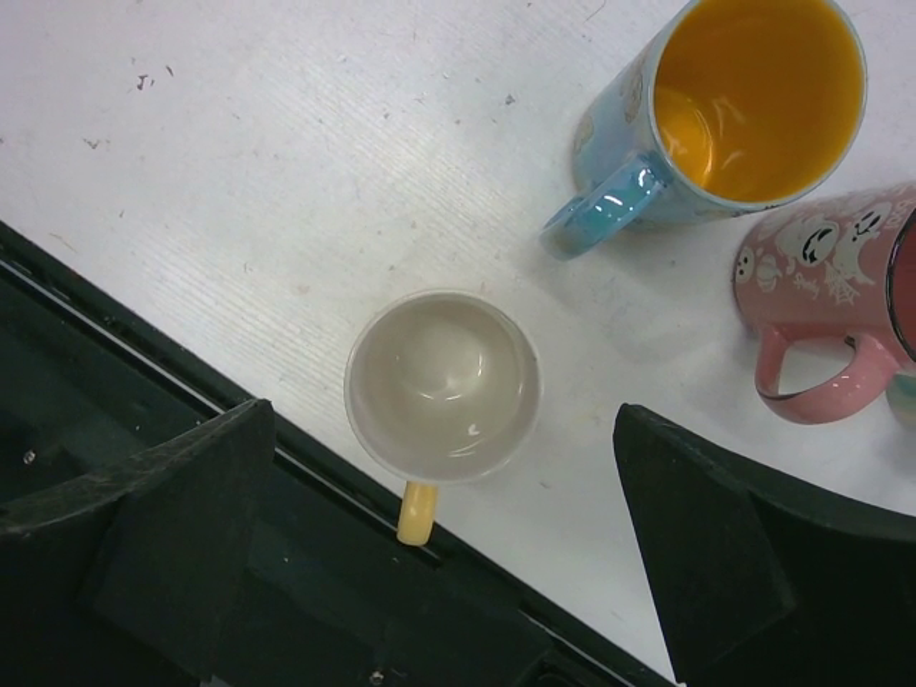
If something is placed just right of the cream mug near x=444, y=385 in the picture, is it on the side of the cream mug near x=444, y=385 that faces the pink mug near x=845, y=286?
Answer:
yes
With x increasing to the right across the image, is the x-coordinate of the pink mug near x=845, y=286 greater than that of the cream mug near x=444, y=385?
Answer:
yes
